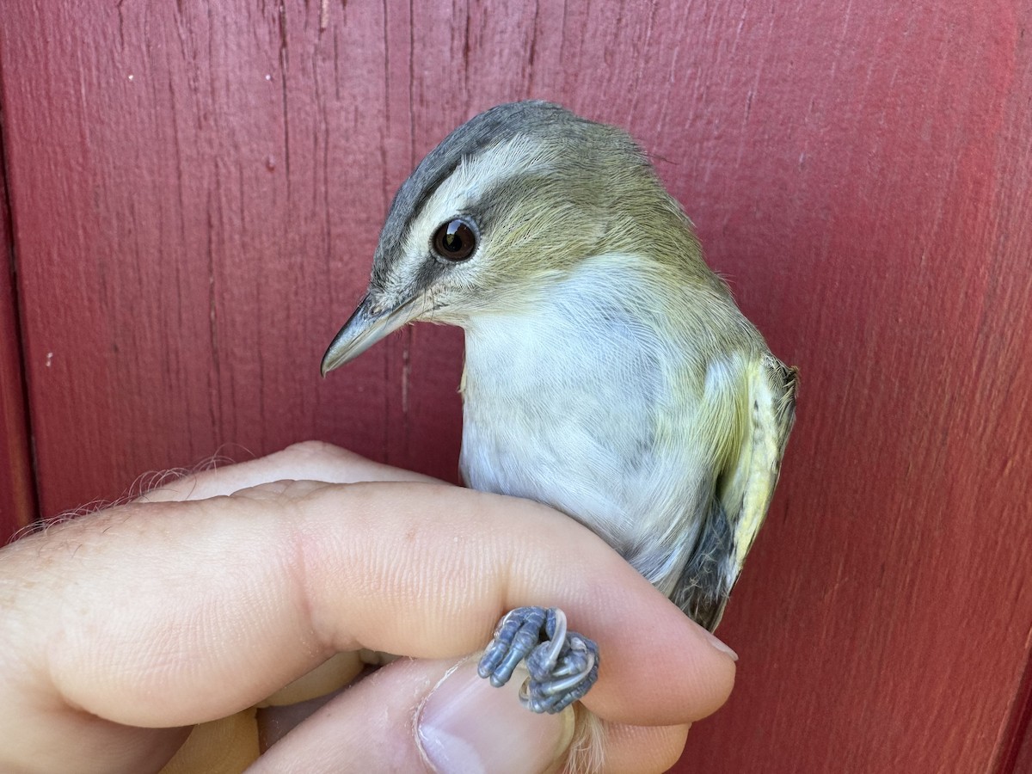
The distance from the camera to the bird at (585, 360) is ten centimetres.
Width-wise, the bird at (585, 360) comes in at four centimetres.
